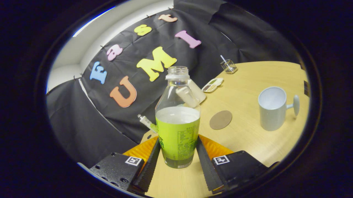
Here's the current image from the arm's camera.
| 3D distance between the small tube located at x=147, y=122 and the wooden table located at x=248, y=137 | 59 cm |
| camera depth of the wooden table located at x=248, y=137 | 16 cm |
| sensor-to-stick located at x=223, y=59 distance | 56 cm |
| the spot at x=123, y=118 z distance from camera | 78 cm |
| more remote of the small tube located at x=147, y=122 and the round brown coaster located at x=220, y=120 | The small tube |
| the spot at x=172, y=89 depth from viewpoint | 10 cm |
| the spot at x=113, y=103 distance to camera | 76 cm |
